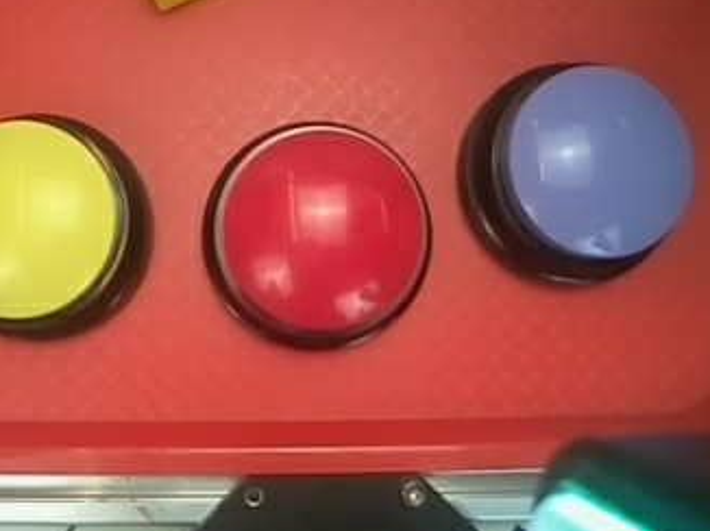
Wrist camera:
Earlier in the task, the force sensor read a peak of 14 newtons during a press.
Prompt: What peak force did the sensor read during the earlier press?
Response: The sensor read a peak force of 14 newtons.

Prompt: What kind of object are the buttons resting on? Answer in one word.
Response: Tray

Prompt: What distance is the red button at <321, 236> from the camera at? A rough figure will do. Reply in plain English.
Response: The camera is 0.26 metres from the red button at <321, 236>.

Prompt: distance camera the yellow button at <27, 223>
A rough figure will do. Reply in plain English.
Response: Looks like 0.24 metres.

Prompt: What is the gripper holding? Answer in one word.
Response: Nothing

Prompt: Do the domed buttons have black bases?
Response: Yes, each of the domed buttons has a black base.

